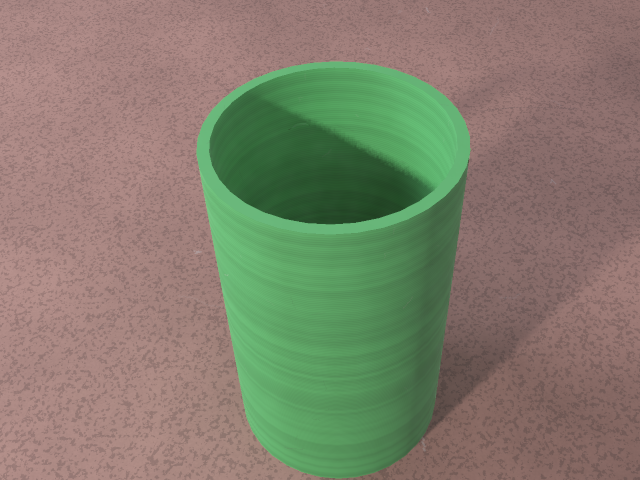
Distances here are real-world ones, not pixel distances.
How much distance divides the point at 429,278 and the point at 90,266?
0.552 feet

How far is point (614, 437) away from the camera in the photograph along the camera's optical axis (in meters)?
0.247

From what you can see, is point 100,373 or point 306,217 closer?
point 306,217

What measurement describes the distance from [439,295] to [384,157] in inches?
1.85

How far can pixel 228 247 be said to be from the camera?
0.597ft

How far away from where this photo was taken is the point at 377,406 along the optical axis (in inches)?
8.40

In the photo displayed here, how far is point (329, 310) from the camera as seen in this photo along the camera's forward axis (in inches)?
7.09

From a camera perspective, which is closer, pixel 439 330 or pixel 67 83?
pixel 439 330

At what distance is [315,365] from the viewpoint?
197mm

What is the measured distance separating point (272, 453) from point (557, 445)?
3.58 inches

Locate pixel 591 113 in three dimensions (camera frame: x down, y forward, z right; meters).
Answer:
(-0.060, 0.365, 0.129)

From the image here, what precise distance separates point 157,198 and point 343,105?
0.469ft

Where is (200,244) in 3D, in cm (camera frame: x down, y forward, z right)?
(0.2, 31.2, -4.9)

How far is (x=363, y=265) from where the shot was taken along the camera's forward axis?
0.170 m

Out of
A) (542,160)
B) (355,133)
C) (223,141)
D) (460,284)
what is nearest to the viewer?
(223,141)

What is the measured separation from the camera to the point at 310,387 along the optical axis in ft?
0.672

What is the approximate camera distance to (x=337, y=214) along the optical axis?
0.801ft
